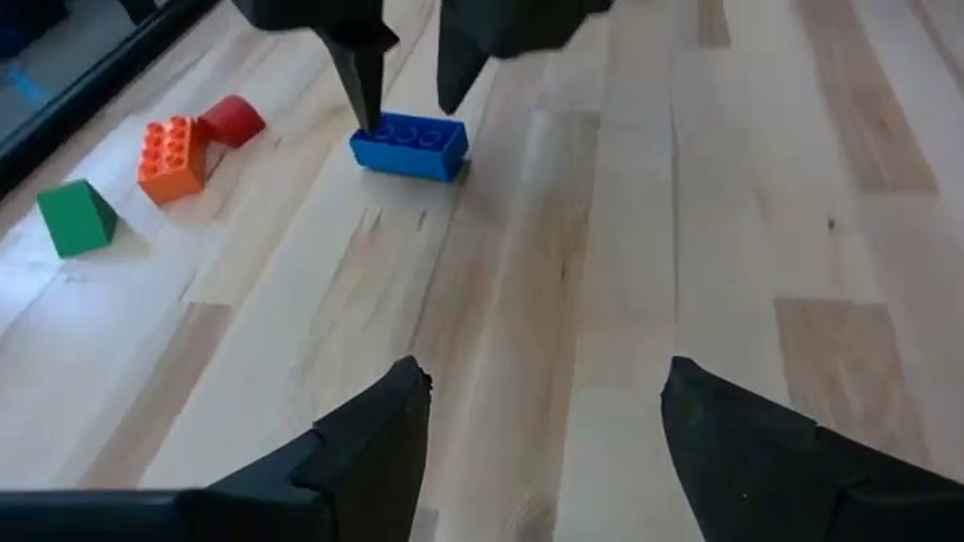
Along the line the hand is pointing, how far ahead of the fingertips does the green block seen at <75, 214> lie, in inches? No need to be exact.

Something like 8 inches.

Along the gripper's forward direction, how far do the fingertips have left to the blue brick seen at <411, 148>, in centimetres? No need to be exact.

Close to 22 centimetres.

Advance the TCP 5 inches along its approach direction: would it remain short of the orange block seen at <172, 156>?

Yes.

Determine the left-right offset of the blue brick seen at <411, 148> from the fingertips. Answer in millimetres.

59 millimetres to the left, more or less.

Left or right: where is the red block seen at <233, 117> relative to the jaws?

I'd say left.

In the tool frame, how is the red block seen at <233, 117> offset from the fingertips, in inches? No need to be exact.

The gripper should go 8 inches to the left, 2 inches up and 11 inches forward.

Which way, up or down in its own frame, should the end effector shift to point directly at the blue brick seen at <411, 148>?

The gripper should go up.

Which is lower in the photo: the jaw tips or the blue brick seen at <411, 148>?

The jaw tips are lower in the photo.

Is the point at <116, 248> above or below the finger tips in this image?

The point at <116, 248> appears above the finger tips in the image.

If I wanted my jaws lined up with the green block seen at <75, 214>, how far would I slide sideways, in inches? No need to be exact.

10 inches to the left or so.

